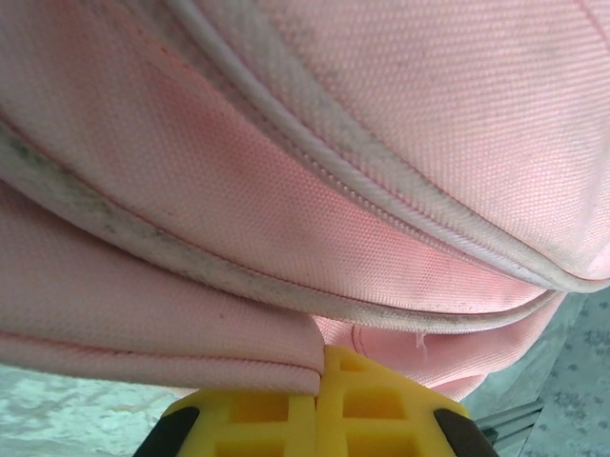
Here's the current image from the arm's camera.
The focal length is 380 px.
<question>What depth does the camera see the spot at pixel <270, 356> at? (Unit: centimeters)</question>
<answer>6.6</answer>
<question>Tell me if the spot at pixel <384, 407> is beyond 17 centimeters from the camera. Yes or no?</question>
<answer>No.</answer>
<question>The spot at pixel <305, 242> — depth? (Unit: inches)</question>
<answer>2.8</answer>
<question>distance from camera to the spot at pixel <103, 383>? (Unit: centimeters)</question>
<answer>14.5</answer>
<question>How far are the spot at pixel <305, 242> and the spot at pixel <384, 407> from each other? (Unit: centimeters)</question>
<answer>3.4</answer>
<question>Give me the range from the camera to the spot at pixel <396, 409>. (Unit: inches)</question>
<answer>2.6</answer>
